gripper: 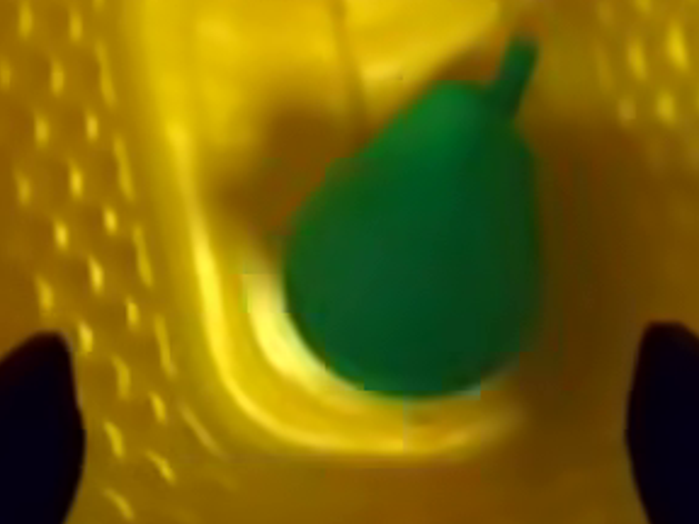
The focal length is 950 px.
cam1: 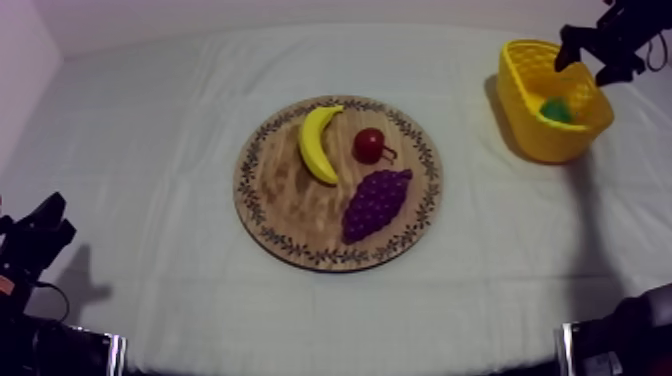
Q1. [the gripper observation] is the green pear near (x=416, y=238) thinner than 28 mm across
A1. Nope.

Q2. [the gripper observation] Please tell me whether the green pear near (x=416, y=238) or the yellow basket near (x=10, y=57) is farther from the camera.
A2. The green pear.

